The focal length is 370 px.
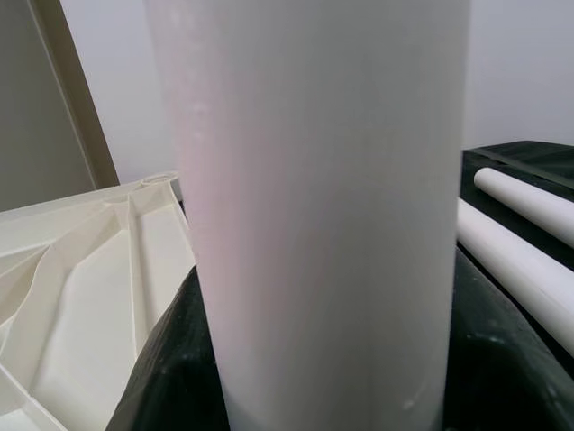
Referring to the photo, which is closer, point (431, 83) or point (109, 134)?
point (431, 83)

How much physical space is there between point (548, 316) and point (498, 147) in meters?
0.442

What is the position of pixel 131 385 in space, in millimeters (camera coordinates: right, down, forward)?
(-25, 27, 59)

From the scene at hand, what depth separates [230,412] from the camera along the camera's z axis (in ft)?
0.201

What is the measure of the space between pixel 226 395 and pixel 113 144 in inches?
22.24

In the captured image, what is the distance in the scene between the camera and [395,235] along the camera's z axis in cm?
5.7

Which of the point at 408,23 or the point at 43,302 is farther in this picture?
the point at 43,302

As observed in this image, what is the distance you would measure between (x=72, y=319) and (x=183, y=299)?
0.189 meters

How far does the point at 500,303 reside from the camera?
6.4 centimetres

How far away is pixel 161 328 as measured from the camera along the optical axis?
0.209ft

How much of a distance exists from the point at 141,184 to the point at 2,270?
0.175m

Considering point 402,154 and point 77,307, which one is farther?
point 77,307

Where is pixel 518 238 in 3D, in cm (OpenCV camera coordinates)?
(15.2, 1.5, 23.9)

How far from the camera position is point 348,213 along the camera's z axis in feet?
0.176

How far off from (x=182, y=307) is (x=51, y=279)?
9.33 inches

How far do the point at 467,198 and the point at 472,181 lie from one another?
0.214 feet

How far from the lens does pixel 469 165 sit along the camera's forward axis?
1.606ft

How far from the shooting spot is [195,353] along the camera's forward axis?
0.057 metres

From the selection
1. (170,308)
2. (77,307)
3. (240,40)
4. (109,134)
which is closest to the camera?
(240,40)

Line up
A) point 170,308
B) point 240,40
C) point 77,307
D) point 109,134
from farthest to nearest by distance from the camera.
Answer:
point 109,134 → point 77,307 → point 170,308 → point 240,40

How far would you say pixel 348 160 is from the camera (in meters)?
0.051

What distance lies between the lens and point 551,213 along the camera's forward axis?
29.4 cm

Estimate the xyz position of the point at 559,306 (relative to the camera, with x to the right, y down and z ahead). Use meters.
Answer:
(0.141, 0.047, 0.189)
